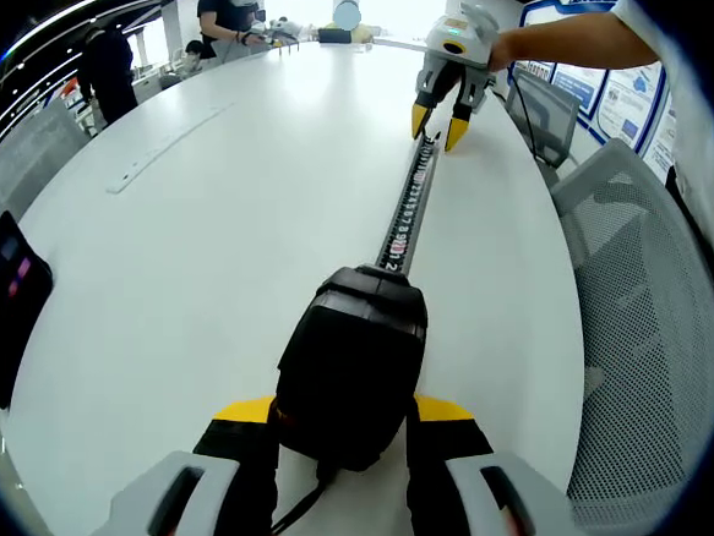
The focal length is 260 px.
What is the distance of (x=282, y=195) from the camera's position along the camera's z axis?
0.24 metres

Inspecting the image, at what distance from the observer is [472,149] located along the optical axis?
0.33 m

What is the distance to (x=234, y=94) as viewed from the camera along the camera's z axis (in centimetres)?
45.9

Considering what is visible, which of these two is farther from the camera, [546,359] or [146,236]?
[146,236]

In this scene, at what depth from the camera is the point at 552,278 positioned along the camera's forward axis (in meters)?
0.20

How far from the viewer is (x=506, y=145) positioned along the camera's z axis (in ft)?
1.23

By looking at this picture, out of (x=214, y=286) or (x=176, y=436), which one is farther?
(x=214, y=286)

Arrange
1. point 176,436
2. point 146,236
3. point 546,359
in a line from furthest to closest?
point 146,236, point 546,359, point 176,436

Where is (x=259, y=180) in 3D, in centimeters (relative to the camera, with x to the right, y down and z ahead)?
(-10.3, -9.4, 25.2)

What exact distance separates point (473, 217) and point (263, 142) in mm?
273

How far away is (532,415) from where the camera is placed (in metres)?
0.13

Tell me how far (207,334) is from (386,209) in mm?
183

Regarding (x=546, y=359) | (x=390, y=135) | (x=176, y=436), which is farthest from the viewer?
(x=390, y=135)

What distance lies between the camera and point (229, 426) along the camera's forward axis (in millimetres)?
72

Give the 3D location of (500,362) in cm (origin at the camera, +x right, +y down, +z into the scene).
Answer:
(10.4, 6.7, 15.8)

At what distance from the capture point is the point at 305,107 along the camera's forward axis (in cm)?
38.6

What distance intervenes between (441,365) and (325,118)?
37.4cm

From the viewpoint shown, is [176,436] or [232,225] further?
[232,225]

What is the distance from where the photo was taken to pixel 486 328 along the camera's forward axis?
173 mm

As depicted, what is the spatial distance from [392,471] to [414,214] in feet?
0.65

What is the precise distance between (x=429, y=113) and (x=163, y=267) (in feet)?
1.12

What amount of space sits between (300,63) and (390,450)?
102.6cm

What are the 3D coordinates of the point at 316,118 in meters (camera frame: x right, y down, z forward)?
(-0.061, -0.235, 0.354)
